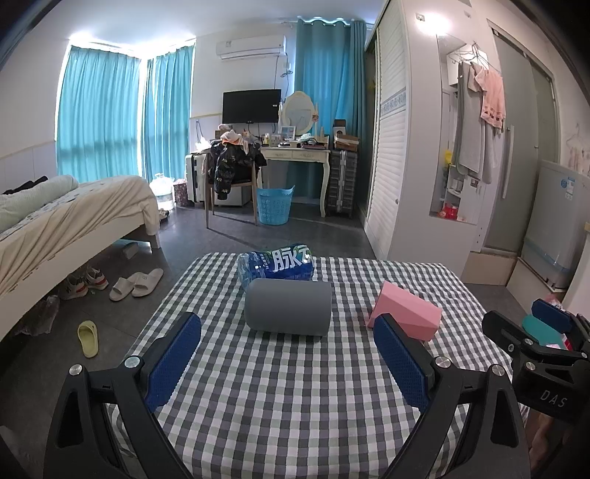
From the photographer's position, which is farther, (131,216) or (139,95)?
(139,95)

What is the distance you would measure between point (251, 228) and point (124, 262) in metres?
1.121

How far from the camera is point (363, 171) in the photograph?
88.15 inches

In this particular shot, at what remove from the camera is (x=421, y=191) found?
3.408 feet

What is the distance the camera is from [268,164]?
8.292 feet

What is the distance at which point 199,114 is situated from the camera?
2.502 meters

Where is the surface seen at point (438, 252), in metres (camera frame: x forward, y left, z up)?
(1.171, -0.934, -0.005)

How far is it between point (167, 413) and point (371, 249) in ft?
5.706

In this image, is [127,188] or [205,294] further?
[127,188]

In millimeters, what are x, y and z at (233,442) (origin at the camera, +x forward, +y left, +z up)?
(149, 48, -174)

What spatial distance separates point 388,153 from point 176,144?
2.878 metres

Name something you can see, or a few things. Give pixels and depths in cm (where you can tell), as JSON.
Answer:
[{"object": "wardrobe", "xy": [391, 147], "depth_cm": 127.9}, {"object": "grey cup", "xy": [288, 307], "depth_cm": 25.3}, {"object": "checked tablecloth", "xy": [288, 387], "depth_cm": 21.2}, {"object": "pink faceted cup", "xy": [406, 311], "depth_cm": 25.4}, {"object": "bed", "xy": [66, 221]}, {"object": "blue-labelled plastic bottle", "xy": [276, 264], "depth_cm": 33.3}]

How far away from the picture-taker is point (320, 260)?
460mm

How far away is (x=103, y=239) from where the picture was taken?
102.4 cm

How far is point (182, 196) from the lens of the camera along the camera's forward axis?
2.600 meters

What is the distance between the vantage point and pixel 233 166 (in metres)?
1.600

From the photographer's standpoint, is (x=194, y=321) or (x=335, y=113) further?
(x=335, y=113)

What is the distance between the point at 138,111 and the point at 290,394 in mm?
3953
